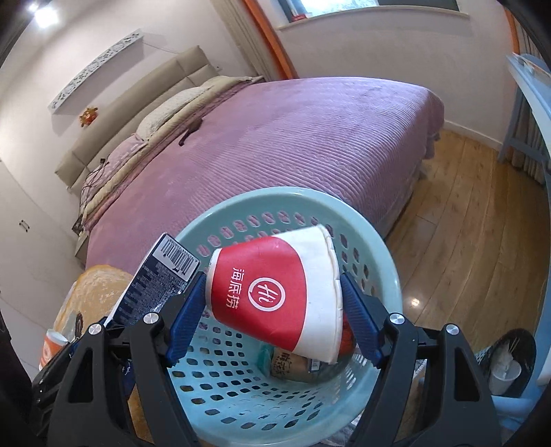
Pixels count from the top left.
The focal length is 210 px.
(1) Out of pixel (375, 266) and pixel (283, 259), which is closer in?
Solution: pixel (283, 259)
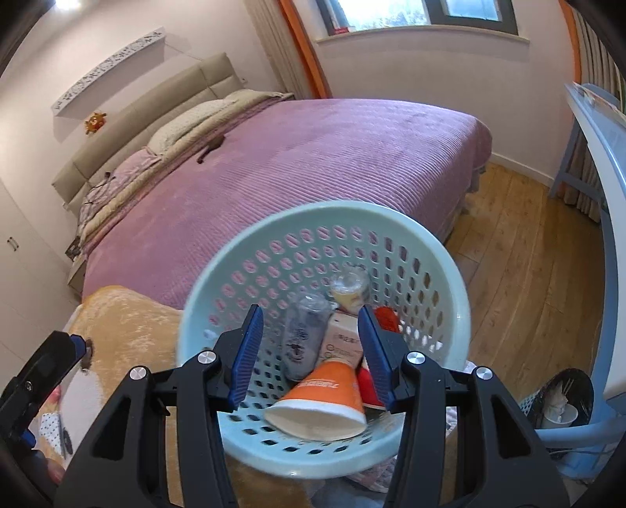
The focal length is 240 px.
(2) Out of pixel (406, 409) and pixel (318, 66), which is closer in?
Solution: pixel (406, 409)
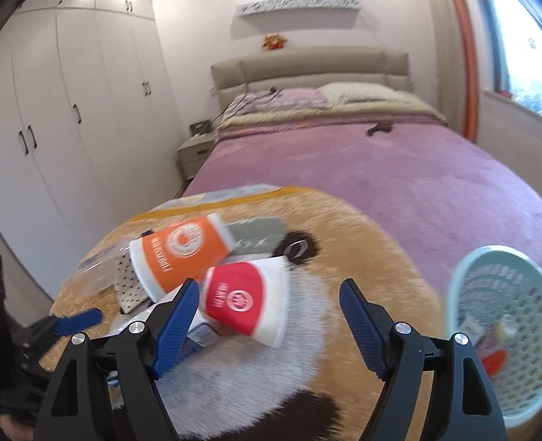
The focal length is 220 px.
(3) Out of pixel (265, 148) and pixel (301, 253), which is closer in?
Solution: pixel (301, 253)
